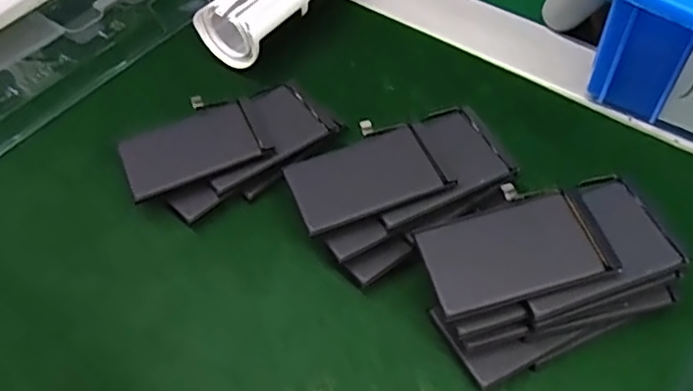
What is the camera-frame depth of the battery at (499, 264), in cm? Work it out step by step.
Opposite edges: (430, 279), (588, 231)
Physical size across the line of sight ≈ 5.4 cm
Size in the image = √((588 − 430)² + (279 − 231)²) = 165 px
Focal length ≈ 620 px
Distance from the camera = focal length × physical size / size in the image = 620 × 5.4 / 165 = 20.3 cm
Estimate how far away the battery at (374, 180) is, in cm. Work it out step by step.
Opposite edges: (296, 202), (428, 155)
Physical size across the line of sight ≈ 5.3 cm
Size in the image = √((428 − 296)² + (202 − 155)²) = 140 px
Distance from the camera = focal length × physical size / size in the image = 620 × 5.3 / 140 = 23.5 cm
